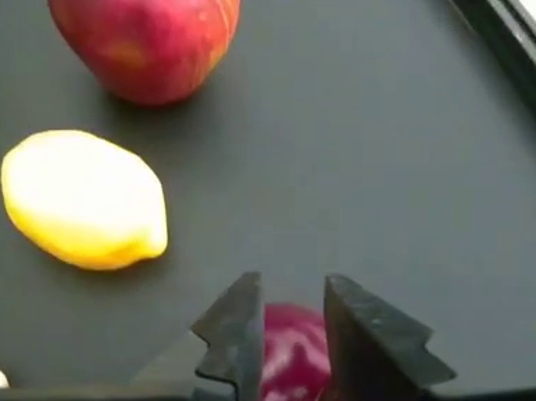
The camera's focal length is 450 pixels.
### How close are the fingertips to the dark red apple seen at (143, 13), distance-wise?
(A) 6 cm
(B) 11 cm
(B)

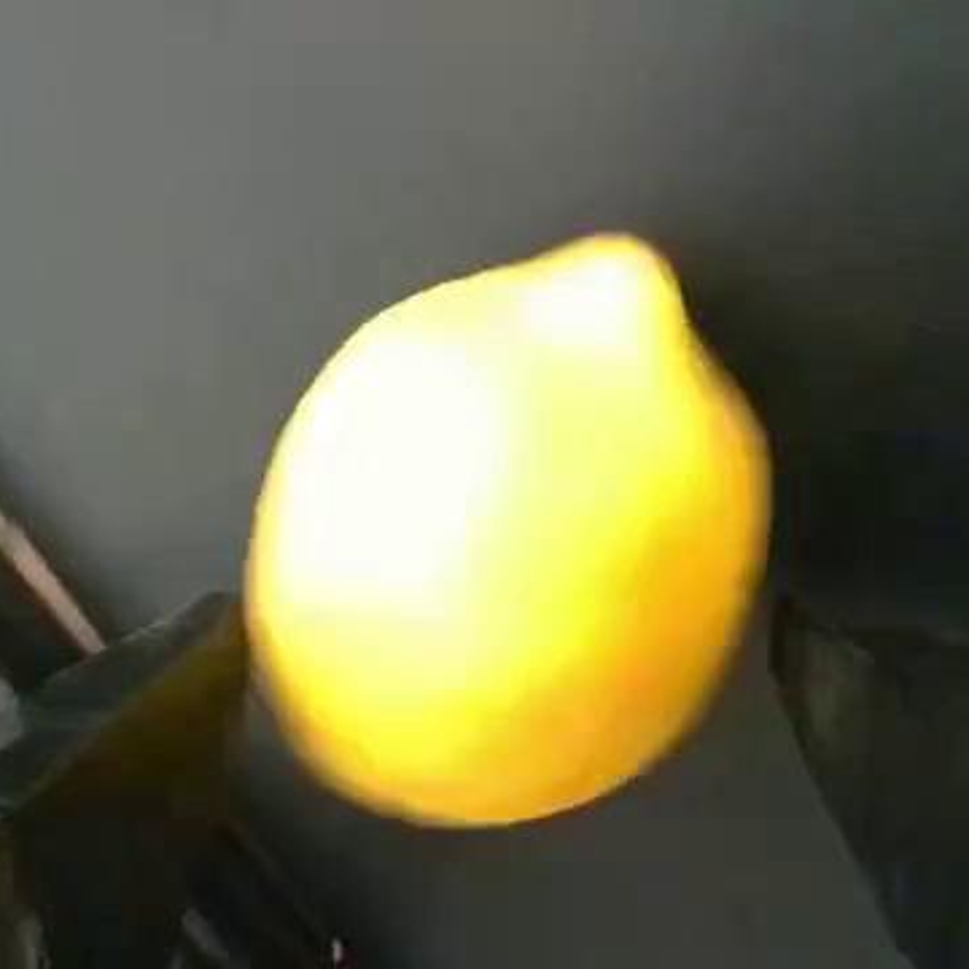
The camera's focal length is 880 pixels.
### How close are the fingertips to the yellow lemon, distance-wise?
(A) 5 cm
(B) 3 cm
(C) 12 cm
(D) 8 cm
(B)

